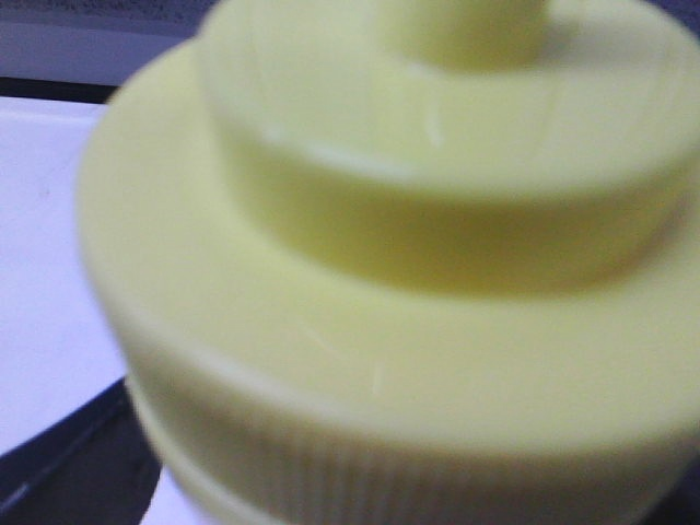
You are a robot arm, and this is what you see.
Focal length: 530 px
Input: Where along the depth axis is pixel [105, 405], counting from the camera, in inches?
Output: 2.9 inches
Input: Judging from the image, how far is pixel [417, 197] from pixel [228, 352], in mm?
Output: 65 millimetres
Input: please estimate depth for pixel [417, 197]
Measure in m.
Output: 0.132 metres
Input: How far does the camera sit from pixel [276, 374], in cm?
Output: 8.2 centimetres
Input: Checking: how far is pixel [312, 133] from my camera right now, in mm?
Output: 143 millimetres
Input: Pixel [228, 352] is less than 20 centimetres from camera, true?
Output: yes
